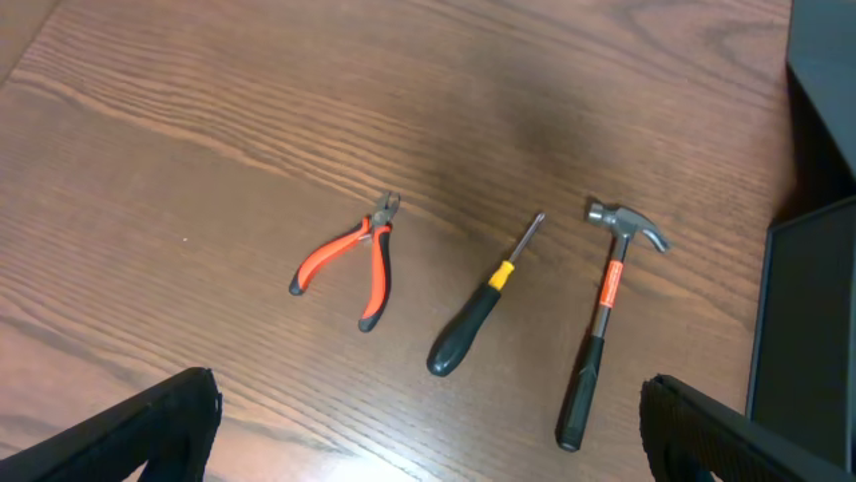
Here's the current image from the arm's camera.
> For the black-handled screwdriver at (x=450, y=348), the stationary target, which direction must the small hammer at (x=622, y=220) be moved horizontally in the image?
[A] left [B] right
A
> Is the black-handled screwdriver at (x=450, y=348) down or up from the small hammer at (x=622, y=220), going by the image?
[A] up [B] down
B
